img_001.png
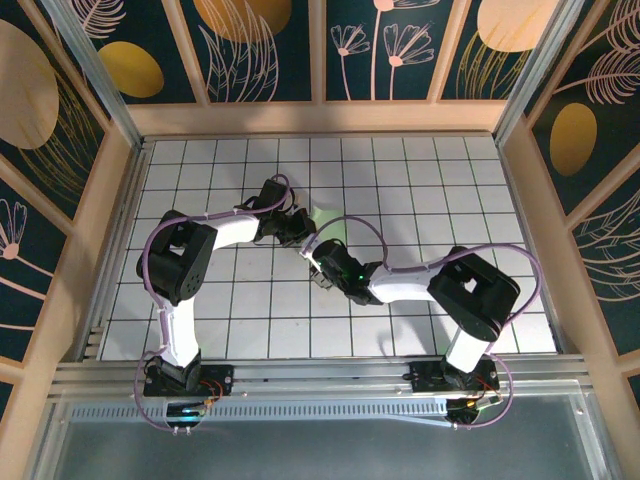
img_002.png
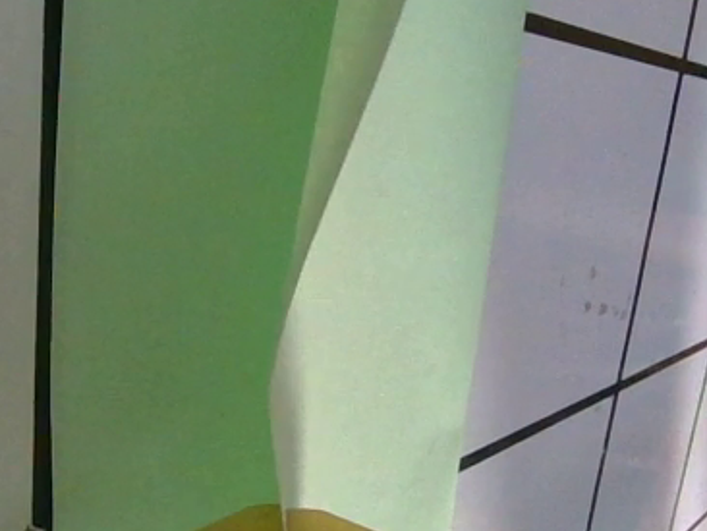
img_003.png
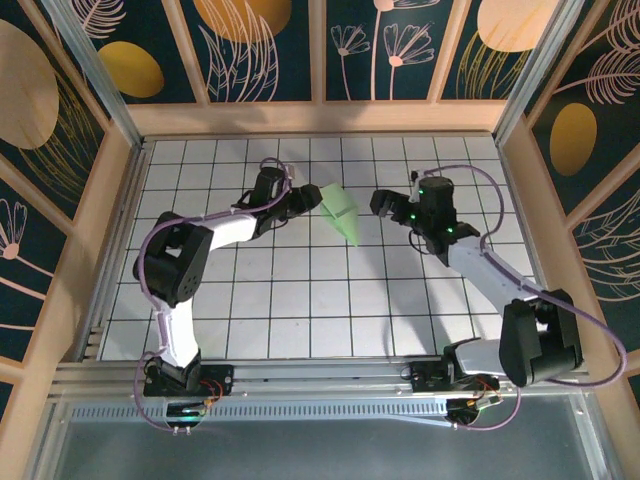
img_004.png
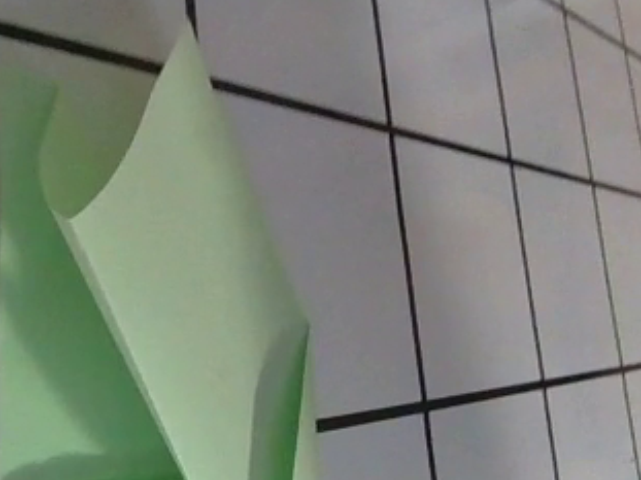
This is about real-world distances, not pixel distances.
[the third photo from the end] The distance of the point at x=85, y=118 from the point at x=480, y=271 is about 9.9 cm.
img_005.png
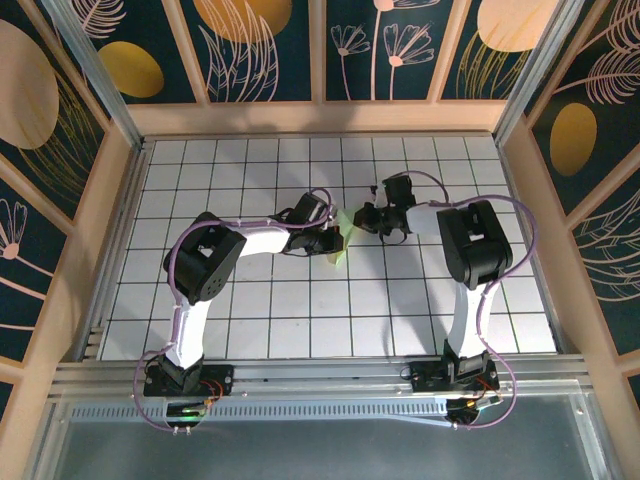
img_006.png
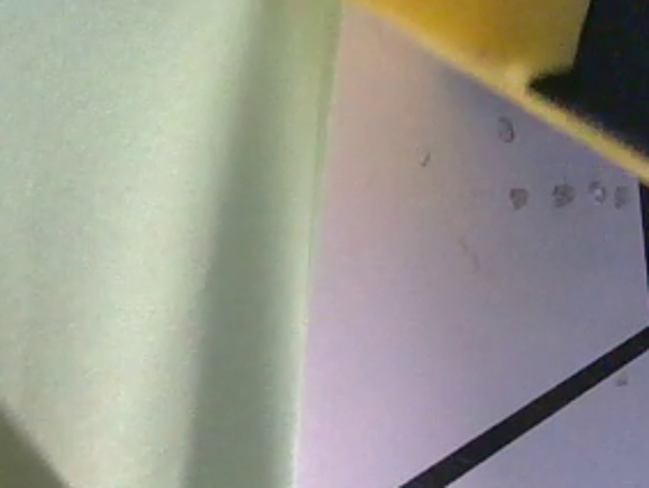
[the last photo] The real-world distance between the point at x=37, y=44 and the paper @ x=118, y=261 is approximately 2.1 cm.
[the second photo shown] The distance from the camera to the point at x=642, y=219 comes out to 23.7 cm.
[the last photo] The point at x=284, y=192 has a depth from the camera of 10.3 cm.
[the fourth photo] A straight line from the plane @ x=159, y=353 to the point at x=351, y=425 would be 8.7 cm long.
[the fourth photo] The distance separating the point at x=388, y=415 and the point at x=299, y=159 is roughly 8.9 cm.
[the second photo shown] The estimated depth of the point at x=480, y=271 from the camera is 16.7 cm.
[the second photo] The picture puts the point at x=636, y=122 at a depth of 21.7 cm.
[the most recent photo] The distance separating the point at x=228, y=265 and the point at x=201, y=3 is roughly 2.7 cm.
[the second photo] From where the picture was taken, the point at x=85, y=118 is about 8.9 cm away.
